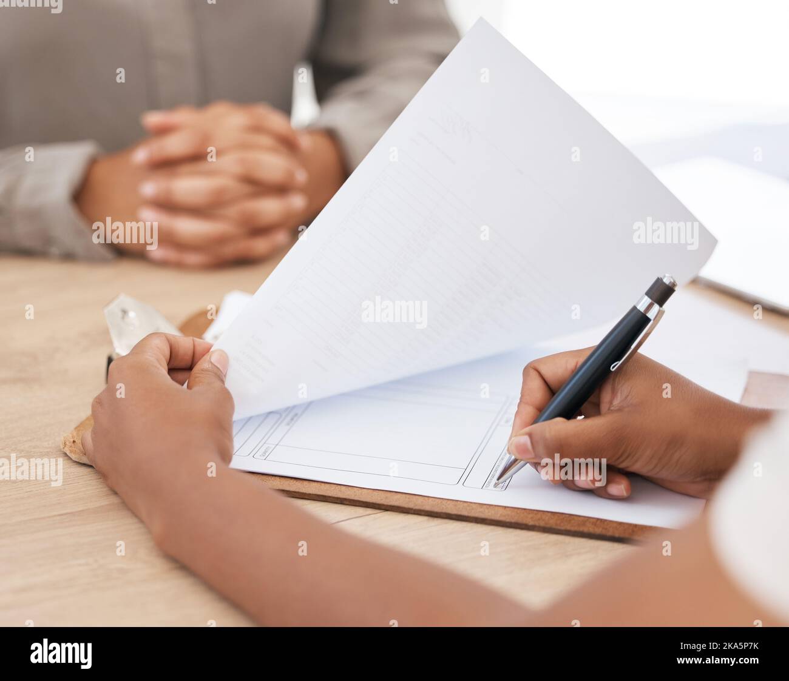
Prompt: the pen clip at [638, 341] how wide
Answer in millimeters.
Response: 4

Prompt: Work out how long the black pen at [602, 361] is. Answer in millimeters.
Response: 132

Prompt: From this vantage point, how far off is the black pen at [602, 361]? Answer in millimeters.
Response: 584

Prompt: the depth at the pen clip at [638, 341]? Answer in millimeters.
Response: 586

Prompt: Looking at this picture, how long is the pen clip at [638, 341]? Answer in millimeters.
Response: 38

